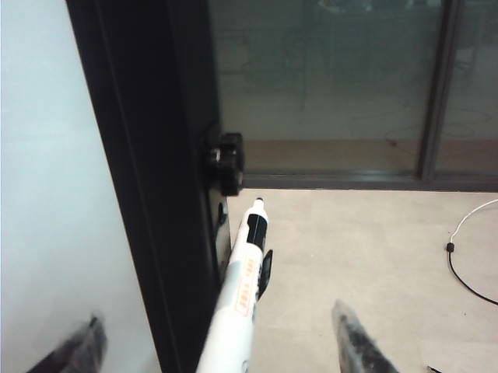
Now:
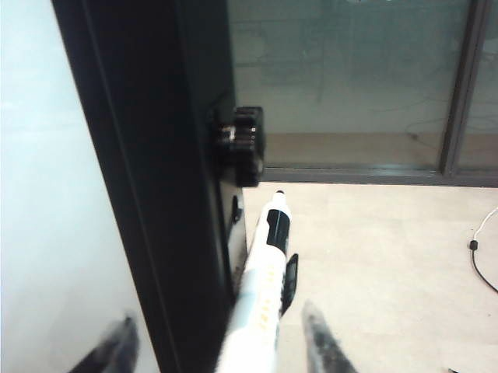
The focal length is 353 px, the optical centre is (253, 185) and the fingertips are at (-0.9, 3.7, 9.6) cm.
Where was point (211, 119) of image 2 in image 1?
[202, 144]
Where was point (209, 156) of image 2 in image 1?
[200, 172]
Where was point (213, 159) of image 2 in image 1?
[203, 174]
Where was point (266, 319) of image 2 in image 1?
[246, 299]
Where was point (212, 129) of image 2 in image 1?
[203, 151]
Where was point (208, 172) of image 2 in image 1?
[199, 185]
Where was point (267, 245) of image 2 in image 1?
[247, 244]
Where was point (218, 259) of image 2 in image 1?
[207, 254]
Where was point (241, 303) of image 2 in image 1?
[226, 288]
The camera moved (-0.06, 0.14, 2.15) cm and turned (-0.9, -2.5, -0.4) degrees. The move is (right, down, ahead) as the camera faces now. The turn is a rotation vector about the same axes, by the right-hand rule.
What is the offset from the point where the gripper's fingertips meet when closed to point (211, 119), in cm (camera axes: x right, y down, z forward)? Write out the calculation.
In image 1: (202, 144)
Lens distortion: small, but the point shifts too little to triangulate reliably
Depth by eye ≈ 8.3 cm
Right of the camera = (x − centre x) × depth ÷ focal length = (211 − 253) × 8.3 ÷ 353 = -1.0 cm
Down from the camera = (y − centre y) × depth ÷ focal length = (119 − 185) × 8.3 ÷ 353 = -1.6 cm
Offset = (right, down, depth) − fingertips = (-1.0, -1.6, 8.3) − (-0.9, 3.7, 9.6) = (-0.1, -5.3, -1.3) cm
Between the fingers? no
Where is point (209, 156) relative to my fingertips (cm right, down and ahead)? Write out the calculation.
In image 1: (200, 172)
Lens distortion: small
With the camera's turn undone = (200, 172) rotated by (0.9, 2.5, 0.4) degrees = (216, 166)
Parallax in y = 166 − 156 = 10 px
Pixels from centre = 166 − 185 = -19 px
Depth = (focal length × move down − pixels from centre × move ahead) ÷ parallax = (353 × 0.14 − (-19) × 2.15) ÷ 10 = (49.42 − (-40.85)) ÷ 10 = 90.27 ÷ 10 = 9.0 cm
Right of the camera = (x − centre x) × depth ÷ focal length = (209 − 253) × 9.0 ÷ 353 = -1.1 cm
Down from the camera = (y − centre y) × depth ÷ focal length = (156 − 185) × 9.0 ÷ 353 = -0.7 cm
Offset = (right, down, depth) − fingertips = (-1.1, -0.7, 9.0) − (-0.9, 3.7, 9.6) = (-0.2, -4.4, -0.6) cm
Between the fingers? no
